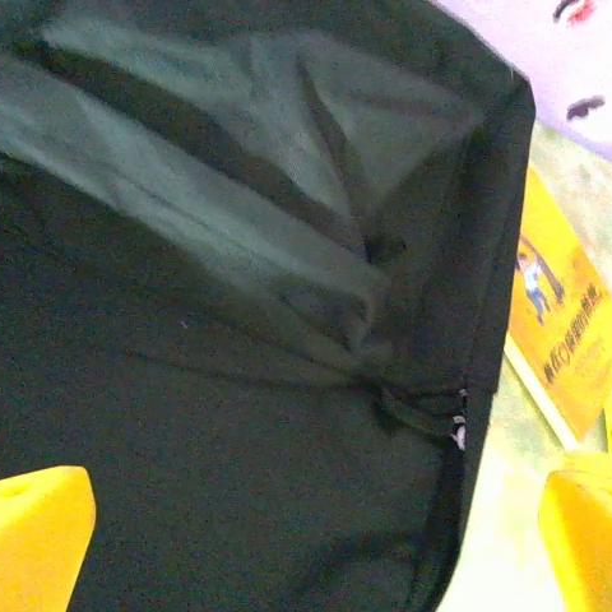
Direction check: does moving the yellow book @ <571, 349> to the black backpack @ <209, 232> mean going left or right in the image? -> Left
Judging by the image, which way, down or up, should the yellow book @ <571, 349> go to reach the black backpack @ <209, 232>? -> Up
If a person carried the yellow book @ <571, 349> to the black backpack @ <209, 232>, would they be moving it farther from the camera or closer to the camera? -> Closer
